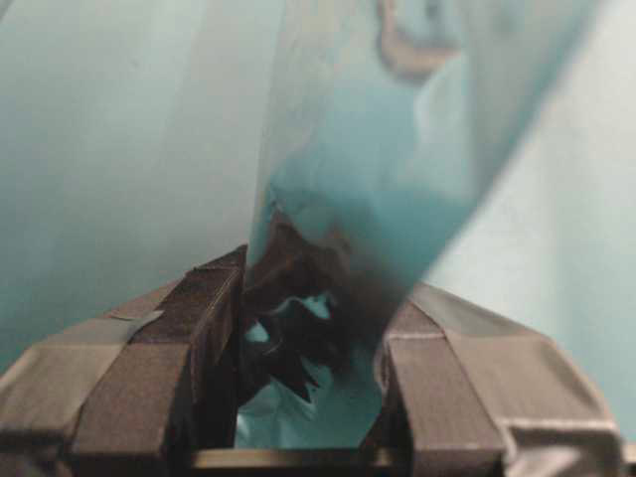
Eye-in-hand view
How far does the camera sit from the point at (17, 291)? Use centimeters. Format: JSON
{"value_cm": 15.6}
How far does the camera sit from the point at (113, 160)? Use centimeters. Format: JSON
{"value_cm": 17.9}
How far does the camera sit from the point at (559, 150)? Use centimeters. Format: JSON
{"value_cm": 20.3}
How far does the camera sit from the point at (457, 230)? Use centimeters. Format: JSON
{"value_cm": 18.4}
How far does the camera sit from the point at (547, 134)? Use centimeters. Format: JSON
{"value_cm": 20.5}
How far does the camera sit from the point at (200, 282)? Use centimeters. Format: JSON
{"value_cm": 11.3}
